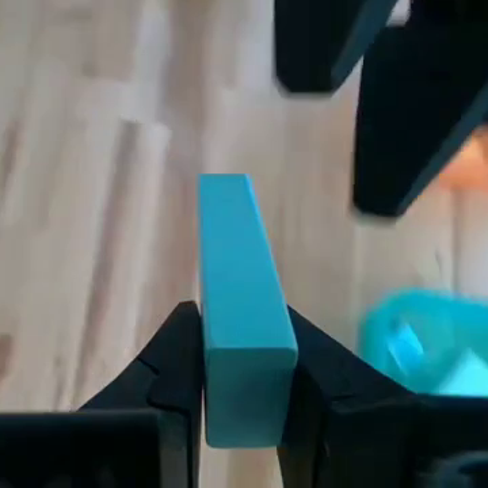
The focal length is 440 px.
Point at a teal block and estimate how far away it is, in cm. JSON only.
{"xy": [250, 340], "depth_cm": 7.3}
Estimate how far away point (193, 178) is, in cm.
40.2
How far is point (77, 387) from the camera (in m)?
0.361
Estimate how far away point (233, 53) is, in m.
0.431
